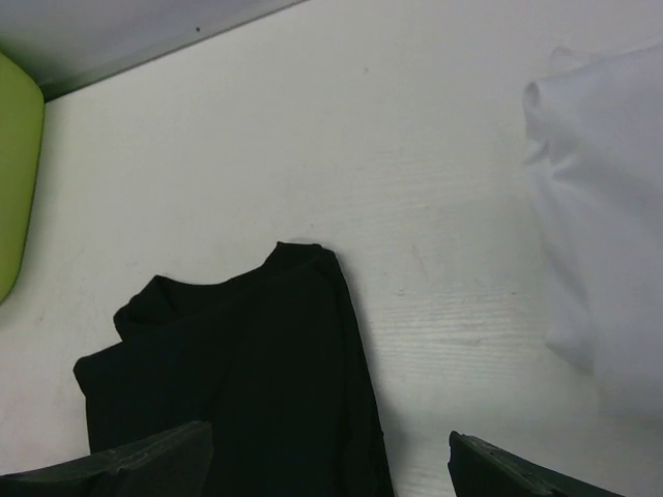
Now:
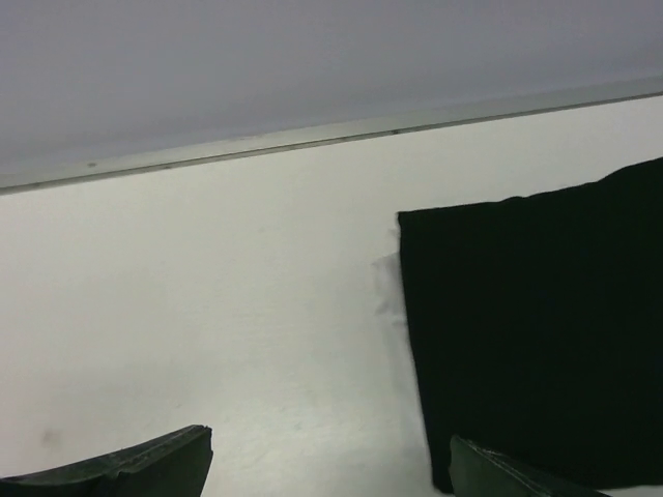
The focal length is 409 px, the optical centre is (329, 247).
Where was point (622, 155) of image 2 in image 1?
out of view
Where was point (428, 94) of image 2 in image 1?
out of view
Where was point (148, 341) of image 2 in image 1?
[251, 203]
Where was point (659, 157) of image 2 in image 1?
out of view
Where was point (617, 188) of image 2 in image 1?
out of view
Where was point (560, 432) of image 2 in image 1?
out of view
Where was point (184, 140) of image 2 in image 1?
out of view
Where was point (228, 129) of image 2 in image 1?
out of view
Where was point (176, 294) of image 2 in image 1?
[278, 154]
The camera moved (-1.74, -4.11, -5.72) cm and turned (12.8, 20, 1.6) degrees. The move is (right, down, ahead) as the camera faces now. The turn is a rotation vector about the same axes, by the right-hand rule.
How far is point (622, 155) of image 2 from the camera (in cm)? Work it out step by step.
Match in image 1: out of view, so can't triangulate
Estimated depth ≈ 35.0 cm
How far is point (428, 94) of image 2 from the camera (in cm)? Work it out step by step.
Match in image 1: out of view, so can't triangulate
Estimated depth ≈ 44.1 cm
